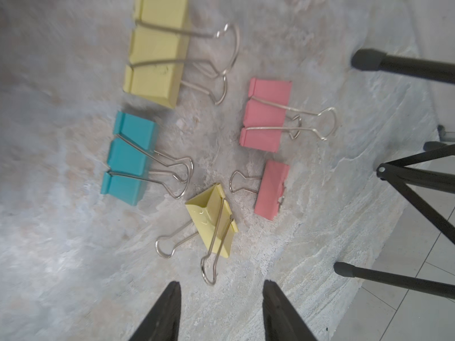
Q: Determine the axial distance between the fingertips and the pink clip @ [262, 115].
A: 0.099 m
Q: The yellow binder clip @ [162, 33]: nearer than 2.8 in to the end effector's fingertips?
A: no
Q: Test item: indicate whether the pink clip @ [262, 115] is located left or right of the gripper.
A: right
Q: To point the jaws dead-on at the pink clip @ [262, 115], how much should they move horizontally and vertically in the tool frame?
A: 0.032 m to the right / 0.063 m up
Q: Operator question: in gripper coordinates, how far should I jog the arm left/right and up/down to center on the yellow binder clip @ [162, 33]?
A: 0.035 m to the left / 0.109 m up
